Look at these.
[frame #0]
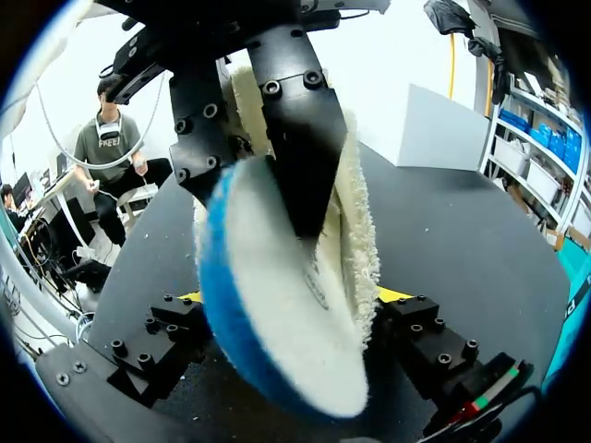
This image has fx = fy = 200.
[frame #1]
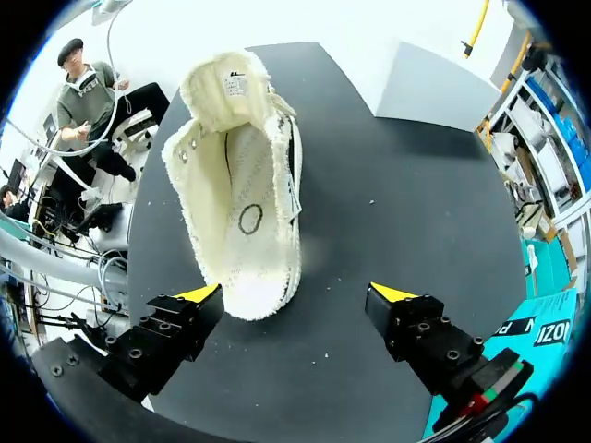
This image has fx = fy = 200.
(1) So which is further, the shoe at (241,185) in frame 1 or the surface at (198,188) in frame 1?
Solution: the shoe at (241,185) in frame 1
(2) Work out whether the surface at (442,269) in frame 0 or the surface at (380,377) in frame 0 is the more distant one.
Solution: the surface at (442,269) in frame 0
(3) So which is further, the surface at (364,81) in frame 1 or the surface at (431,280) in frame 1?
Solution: the surface at (364,81) in frame 1
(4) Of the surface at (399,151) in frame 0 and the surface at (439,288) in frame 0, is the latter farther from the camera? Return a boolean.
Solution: false
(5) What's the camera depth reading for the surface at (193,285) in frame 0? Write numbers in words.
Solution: twelve centimetres
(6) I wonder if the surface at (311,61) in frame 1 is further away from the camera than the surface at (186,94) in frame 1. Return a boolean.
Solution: true
